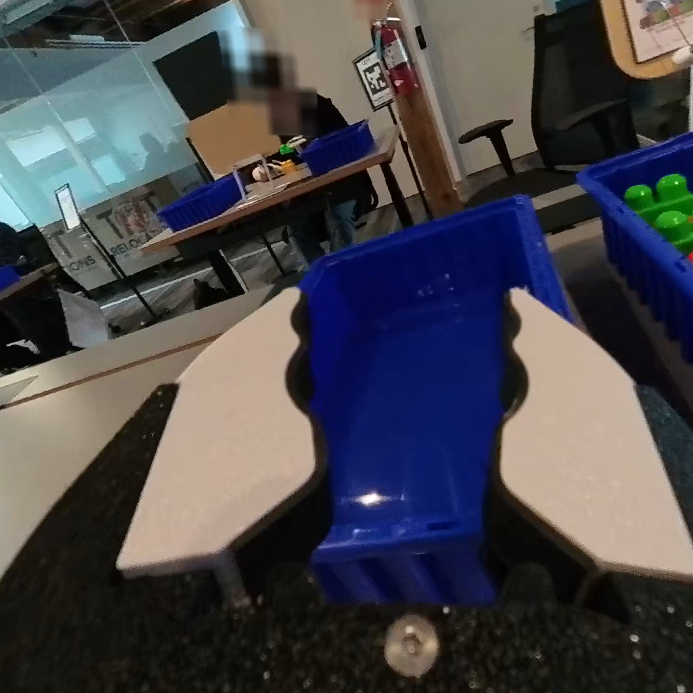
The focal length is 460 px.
i need the depth for point (451, 235)
I need it in inches. Leave out the unit.
Answer: 20.8
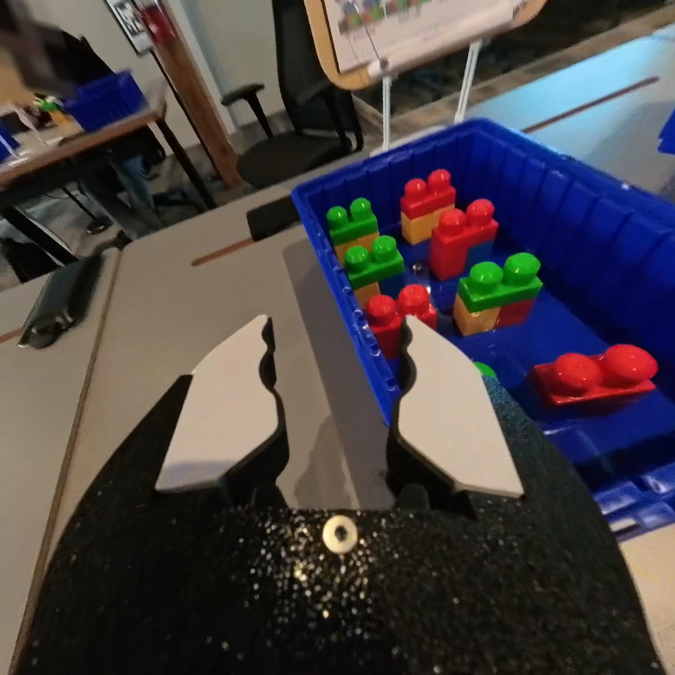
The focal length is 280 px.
i need the depth for point (141, 249)
I need it in inches. Leave out the unit.
Answer: 22.7
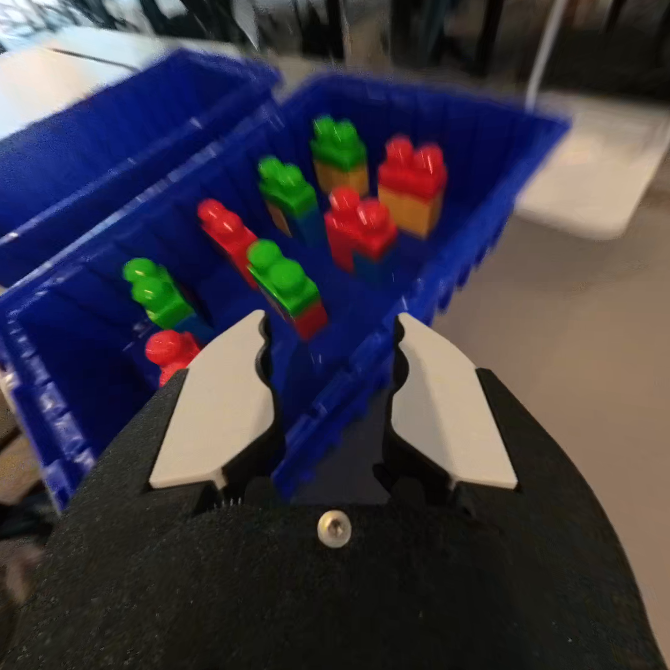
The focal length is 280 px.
i need the depth for point (267, 14)
I need it in inches. Leave out the unit.
Answer: 129.0
